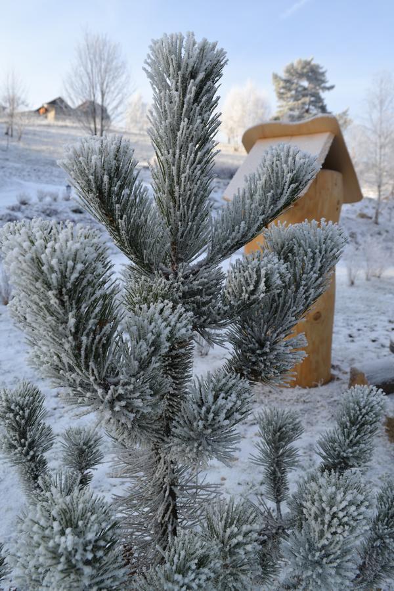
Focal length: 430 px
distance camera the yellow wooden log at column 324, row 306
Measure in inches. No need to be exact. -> 98
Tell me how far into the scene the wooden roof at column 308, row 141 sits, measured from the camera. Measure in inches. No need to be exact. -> 89
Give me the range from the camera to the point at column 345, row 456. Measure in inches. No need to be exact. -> 40
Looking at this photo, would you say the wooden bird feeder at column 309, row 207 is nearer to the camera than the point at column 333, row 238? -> nope
